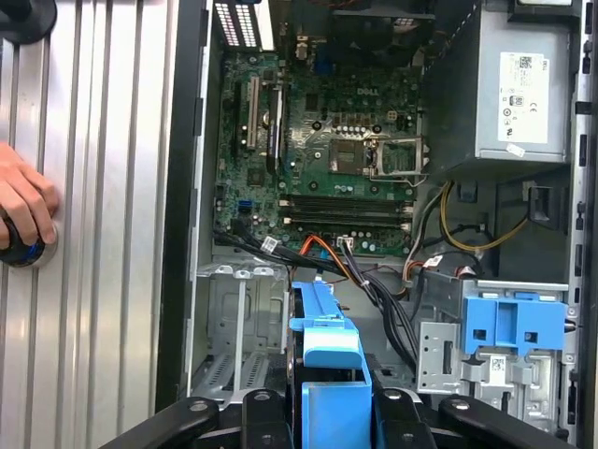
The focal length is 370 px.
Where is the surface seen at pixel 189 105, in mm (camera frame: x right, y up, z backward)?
(-88, 101, -302)

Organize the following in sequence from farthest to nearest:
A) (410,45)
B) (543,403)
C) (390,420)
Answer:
1. (410,45)
2. (543,403)
3. (390,420)

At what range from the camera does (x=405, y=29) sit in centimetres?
34.3

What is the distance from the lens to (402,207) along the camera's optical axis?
0.444m

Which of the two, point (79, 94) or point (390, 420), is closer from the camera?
point (390, 420)

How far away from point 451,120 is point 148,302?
0.415m

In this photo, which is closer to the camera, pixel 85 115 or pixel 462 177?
pixel 462 177

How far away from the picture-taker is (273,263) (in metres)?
0.432

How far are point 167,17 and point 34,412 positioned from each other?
1.771 feet

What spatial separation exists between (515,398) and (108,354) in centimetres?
45.7

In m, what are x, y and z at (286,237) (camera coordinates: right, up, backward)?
(-0.012, -0.010, -0.450)

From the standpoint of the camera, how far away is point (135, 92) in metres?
0.480

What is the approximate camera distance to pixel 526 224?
38.4 centimetres

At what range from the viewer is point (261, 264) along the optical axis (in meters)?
0.442

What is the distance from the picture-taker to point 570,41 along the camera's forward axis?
1.037 ft

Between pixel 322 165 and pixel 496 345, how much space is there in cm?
26.9

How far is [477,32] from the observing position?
323 mm

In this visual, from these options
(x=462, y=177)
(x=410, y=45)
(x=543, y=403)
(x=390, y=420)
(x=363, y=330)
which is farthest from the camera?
(x=363, y=330)

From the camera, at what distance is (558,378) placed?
0.310m

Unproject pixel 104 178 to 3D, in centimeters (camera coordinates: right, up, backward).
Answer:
(-24.9, 6.5, -47.7)

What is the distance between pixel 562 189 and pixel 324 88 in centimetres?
27.9

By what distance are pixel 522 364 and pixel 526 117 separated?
21.1 centimetres
